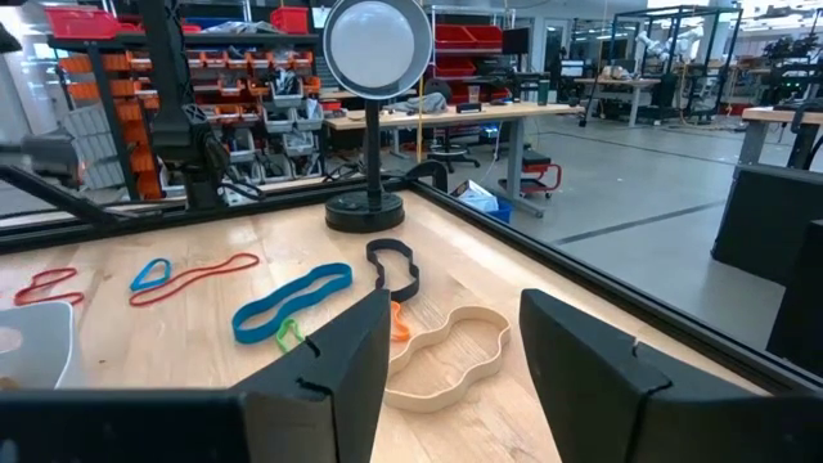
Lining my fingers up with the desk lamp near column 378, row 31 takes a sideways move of 0.050 meters to the left.
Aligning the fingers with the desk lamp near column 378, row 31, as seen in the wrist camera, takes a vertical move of 0.103 meters up.
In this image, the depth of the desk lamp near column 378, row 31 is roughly 0.462 meters.
